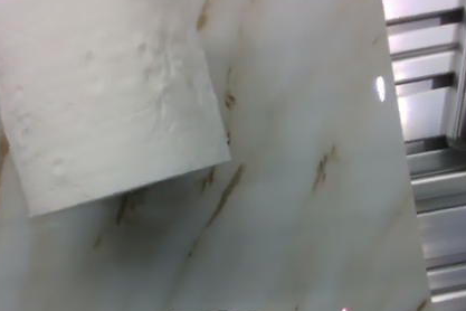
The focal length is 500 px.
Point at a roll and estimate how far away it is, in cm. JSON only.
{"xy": [112, 121], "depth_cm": 23.5}
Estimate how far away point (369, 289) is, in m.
0.341
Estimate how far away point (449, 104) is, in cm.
33.1
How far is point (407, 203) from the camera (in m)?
0.337
